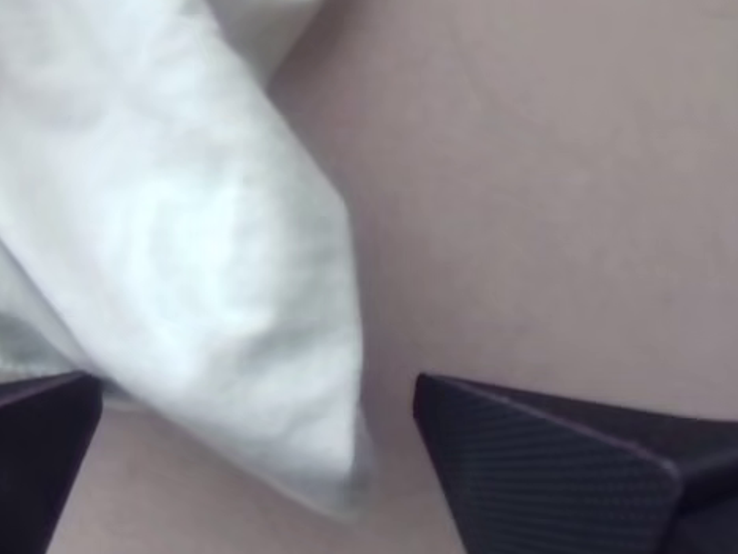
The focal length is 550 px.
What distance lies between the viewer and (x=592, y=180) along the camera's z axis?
0.15 meters

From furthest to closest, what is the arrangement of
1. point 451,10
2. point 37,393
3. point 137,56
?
1. point 451,10
2. point 137,56
3. point 37,393

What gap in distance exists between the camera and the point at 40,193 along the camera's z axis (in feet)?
0.30

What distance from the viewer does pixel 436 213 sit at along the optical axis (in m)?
0.14

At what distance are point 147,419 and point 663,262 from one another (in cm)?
16.3

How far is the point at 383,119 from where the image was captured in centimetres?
13.1

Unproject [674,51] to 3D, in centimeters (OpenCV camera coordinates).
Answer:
(10.6, -7.1, 15.0)

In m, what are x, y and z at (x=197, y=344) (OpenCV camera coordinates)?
(-0.029, 0.012, 0.089)

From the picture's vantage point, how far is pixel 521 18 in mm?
135

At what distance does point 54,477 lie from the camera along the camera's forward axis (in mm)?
79

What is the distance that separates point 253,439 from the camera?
9.3 cm

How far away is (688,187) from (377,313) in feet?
0.38

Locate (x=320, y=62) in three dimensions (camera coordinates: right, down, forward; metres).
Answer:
(-0.010, -0.052, 0.124)

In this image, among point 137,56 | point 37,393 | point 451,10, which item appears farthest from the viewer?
point 451,10

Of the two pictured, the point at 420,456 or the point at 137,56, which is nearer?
the point at 137,56

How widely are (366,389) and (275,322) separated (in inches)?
2.28

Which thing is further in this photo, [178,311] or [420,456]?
[420,456]

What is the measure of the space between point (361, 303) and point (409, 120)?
0.05 m

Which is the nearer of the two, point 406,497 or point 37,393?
point 37,393

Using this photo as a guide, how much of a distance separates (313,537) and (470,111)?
12.7 cm

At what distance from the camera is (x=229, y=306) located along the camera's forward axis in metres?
0.09

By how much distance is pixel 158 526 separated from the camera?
0.14 metres

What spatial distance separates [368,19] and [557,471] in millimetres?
109
